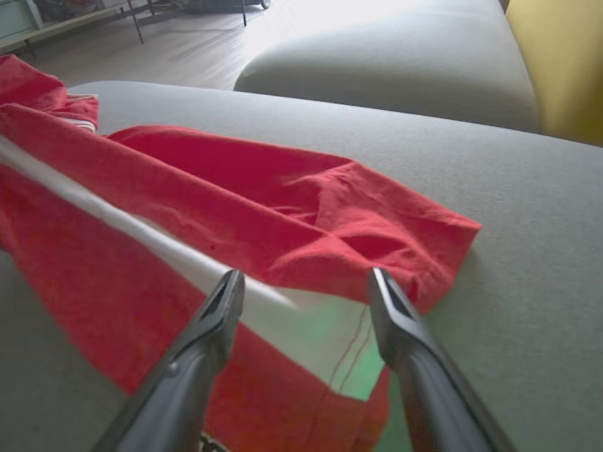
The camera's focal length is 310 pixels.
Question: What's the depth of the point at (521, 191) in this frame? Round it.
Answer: I'd say 10 inches.

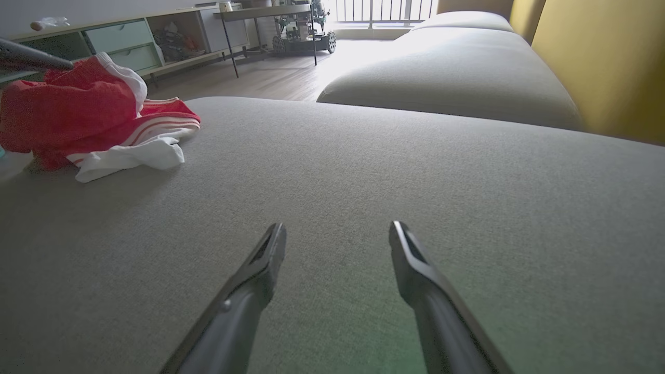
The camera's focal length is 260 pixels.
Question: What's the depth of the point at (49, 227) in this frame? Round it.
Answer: I'd say 8 inches.

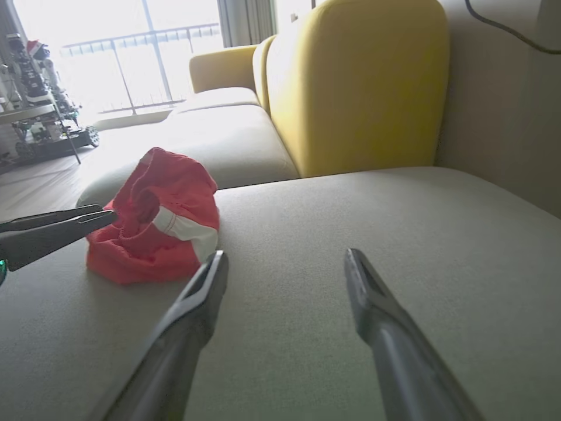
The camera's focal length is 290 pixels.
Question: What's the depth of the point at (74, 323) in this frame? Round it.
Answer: I'd say 10 inches.

